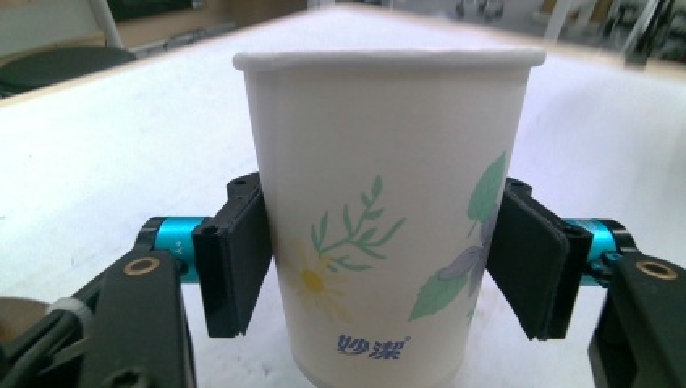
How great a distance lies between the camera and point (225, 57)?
359mm

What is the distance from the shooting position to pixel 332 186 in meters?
0.068

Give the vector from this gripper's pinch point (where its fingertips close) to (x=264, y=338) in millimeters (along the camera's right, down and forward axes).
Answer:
(-40, 49, 22)

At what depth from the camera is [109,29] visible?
1523mm

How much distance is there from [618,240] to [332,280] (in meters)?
0.063

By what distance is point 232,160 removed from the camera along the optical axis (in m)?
0.224

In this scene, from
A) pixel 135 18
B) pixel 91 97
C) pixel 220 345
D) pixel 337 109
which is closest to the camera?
pixel 337 109

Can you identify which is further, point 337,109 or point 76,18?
point 76,18

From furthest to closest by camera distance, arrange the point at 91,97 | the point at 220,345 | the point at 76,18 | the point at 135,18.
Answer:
the point at 135,18 > the point at 76,18 > the point at 91,97 > the point at 220,345

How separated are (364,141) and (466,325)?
6.1cm

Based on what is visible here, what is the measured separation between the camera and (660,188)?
210 millimetres

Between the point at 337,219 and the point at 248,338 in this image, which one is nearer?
the point at 337,219

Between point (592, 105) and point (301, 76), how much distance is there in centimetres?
32.1

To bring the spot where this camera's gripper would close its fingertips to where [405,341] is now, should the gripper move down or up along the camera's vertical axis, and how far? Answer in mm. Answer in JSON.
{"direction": "down", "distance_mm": 27}

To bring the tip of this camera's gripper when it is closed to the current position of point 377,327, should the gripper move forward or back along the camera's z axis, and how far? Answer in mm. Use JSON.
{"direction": "back", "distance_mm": 33}

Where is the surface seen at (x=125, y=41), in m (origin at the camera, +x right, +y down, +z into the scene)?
(-1.351, -0.949, 2.160)

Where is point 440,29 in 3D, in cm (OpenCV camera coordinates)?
(12.6, -21.1, 45.0)

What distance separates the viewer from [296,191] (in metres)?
0.073

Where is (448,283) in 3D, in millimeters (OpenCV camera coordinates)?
(24, 20, 79)

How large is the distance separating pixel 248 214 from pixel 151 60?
349 millimetres

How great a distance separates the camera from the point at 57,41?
4.743 feet

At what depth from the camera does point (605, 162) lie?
229 millimetres

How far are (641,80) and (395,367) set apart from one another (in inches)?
15.89

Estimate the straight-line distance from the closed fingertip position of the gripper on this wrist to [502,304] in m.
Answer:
0.078

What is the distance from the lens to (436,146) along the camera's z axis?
0.063 m

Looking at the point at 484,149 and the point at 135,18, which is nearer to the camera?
the point at 484,149
